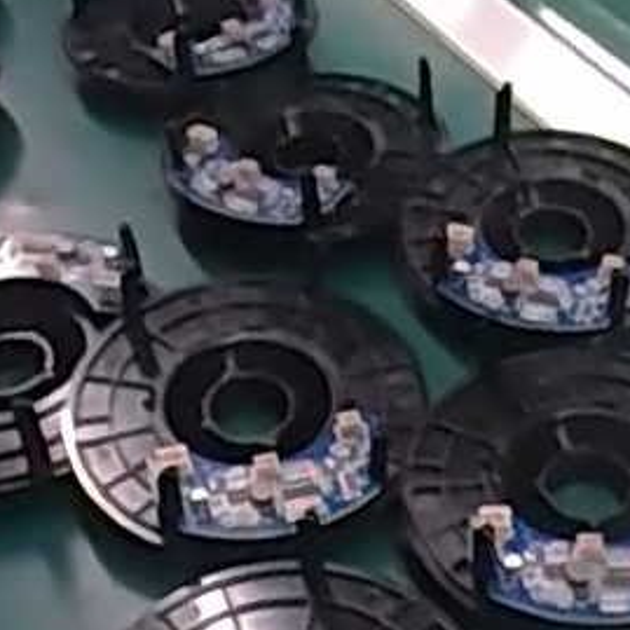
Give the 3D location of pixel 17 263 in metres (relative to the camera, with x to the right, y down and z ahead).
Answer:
(-0.096, -0.017, 0.473)

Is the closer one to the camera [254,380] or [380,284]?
[254,380]

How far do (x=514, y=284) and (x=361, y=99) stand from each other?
0.130 meters

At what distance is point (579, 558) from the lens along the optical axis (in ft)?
1.190

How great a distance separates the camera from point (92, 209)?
1.737ft

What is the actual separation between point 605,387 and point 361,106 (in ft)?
0.565

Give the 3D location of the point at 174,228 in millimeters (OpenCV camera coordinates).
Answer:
(-52, -32, 536)

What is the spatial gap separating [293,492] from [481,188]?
0.150 meters

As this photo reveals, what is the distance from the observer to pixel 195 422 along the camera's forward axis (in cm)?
42.2

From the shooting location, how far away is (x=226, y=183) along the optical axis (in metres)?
0.494

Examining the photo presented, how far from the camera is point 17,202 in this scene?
53.4cm

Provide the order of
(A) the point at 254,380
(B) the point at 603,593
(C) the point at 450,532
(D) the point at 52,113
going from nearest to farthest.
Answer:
(B) the point at 603,593, (C) the point at 450,532, (A) the point at 254,380, (D) the point at 52,113

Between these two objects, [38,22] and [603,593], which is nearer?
[603,593]

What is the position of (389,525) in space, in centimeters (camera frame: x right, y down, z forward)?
(2.1, 5.9, 40.2)

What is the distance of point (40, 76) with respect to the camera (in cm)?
58.8

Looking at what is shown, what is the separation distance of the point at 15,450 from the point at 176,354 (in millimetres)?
54

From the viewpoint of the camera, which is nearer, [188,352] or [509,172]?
[188,352]

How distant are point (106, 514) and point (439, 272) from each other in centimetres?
13.4

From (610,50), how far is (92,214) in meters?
0.236

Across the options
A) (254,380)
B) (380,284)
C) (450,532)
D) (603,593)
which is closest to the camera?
(603,593)

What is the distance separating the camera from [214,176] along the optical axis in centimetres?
49.6

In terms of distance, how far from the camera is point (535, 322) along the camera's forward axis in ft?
1.434

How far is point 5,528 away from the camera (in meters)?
0.413
